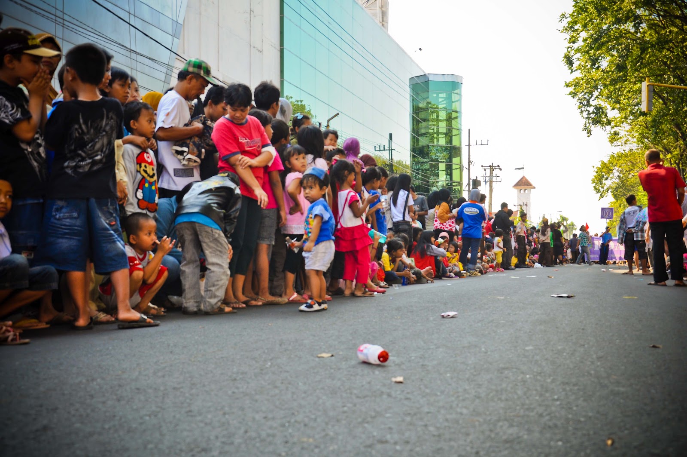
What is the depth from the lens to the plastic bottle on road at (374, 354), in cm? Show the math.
Edge pixels: (357, 351), (389, 357)
Actual span parallel to the image plane ≈ 17.6 cm
Span in the image = √((389 − 357)² + (357 − 351)²) = 33 px
Focal length ≈ 620 px
Depth = focal length × actual span / span in the image = 620 × 17.6 / 33 = 330.7 cm
